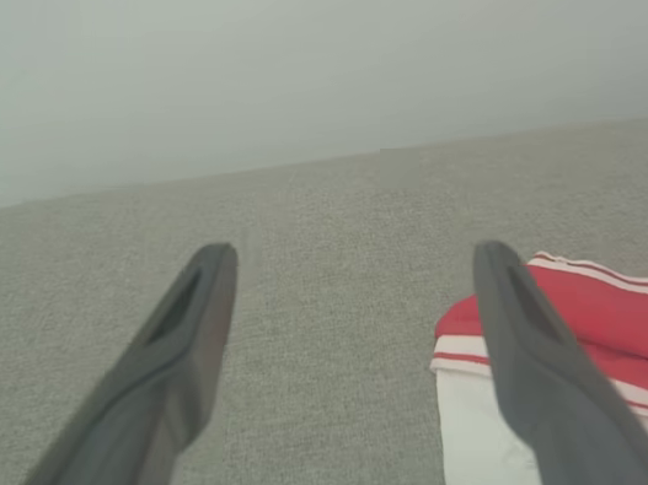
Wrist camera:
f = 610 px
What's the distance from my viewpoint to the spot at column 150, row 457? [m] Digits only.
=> 0.074
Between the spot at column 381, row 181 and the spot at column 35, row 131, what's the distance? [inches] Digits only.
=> 16.1
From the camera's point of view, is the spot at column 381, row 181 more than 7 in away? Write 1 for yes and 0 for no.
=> 1
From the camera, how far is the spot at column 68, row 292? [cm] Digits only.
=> 35.2
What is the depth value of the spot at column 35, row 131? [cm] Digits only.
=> 64.0
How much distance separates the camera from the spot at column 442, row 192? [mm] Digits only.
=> 389
